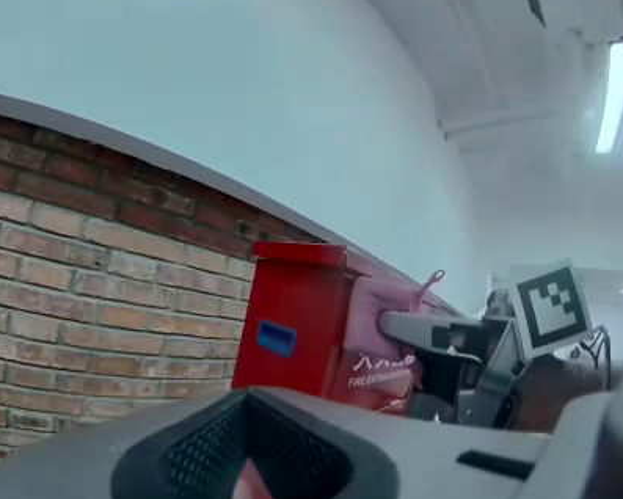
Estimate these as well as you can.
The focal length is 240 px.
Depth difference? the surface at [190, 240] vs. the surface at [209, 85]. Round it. About 0.10 metres
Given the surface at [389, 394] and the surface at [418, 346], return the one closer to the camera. The surface at [418, 346]
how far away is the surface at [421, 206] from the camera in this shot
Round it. About 1.35 metres
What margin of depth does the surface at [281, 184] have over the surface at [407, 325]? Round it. About 0.35 metres
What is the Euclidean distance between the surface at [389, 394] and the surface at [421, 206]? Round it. About 1.18 metres
